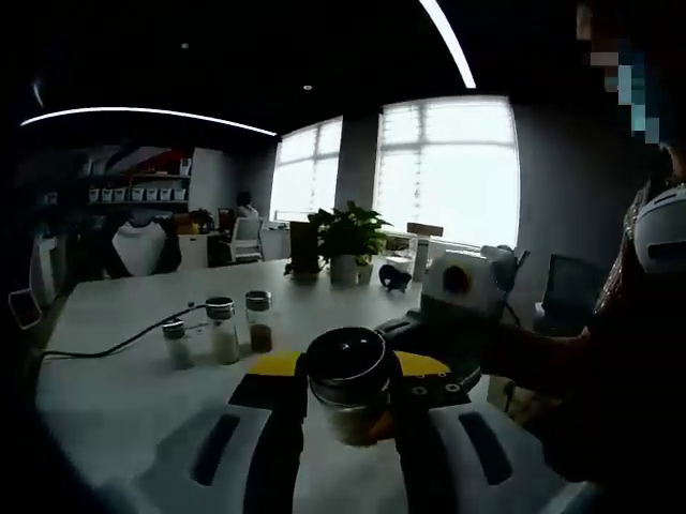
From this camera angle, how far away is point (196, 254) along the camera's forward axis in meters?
2.36

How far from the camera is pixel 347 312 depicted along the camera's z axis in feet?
2.32

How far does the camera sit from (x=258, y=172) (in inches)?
178.38

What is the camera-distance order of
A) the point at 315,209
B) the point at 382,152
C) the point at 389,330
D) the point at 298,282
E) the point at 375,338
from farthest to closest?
the point at 315,209 → the point at 382,152 → the point at 298,282 → the point at 389,330 → the point at 375,338

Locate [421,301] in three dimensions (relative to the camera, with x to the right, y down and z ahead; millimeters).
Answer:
(70, 46, 211)

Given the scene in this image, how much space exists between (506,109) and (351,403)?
2.90 m

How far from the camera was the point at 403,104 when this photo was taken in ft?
8.08

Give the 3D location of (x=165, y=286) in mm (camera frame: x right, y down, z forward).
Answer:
(-722, 123, 656)

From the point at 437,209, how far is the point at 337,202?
1454 mm

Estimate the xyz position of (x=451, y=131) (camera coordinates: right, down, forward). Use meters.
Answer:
(1.179, -1.437, 2.138)

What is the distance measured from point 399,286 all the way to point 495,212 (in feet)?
5.66

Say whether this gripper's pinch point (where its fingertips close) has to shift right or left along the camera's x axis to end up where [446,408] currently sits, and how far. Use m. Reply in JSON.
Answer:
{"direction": "right", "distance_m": 0.034}

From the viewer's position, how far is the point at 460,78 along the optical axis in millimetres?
1781

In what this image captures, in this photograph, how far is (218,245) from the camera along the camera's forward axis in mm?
2633

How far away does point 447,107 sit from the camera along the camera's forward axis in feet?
6.94

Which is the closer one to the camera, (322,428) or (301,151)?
(322,428)

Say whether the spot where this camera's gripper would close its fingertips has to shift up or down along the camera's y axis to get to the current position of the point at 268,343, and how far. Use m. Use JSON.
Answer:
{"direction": "down", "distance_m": 0.137}

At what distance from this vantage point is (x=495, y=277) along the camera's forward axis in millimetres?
161

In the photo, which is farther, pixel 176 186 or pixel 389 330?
pixel 176 186

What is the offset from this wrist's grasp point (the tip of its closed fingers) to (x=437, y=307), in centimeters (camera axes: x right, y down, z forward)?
(8.3, -0.2, 6.7)

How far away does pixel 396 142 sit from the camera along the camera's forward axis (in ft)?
8.54

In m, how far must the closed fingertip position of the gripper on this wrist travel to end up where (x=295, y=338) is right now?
0.43

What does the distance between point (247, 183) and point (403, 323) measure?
5.58 metres

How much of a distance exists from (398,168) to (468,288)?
8.996 feet

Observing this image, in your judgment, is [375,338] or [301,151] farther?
[301,151]

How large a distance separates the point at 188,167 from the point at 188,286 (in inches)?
185.15

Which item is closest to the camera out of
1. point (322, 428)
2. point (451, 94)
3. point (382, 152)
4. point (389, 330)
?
point (389, 330)
